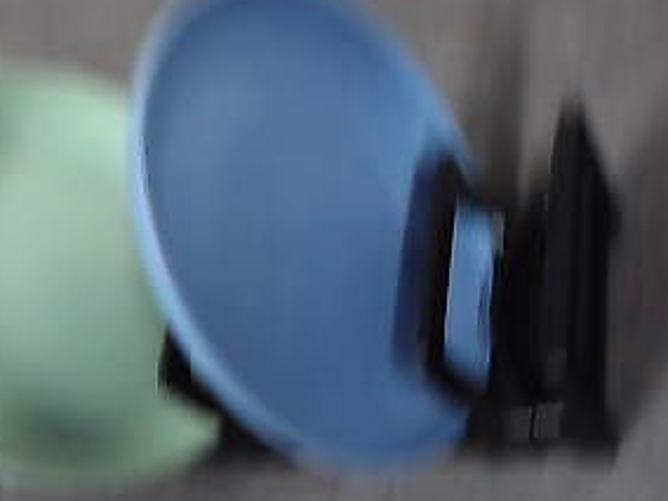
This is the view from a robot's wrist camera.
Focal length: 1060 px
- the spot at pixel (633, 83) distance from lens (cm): 50.0
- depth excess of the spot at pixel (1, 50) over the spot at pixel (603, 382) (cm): 31.2
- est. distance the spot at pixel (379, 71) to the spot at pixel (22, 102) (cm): 16.8
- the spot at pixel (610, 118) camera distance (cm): 49.5
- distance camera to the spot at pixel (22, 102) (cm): 48.8
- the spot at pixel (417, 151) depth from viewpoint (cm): 45.3
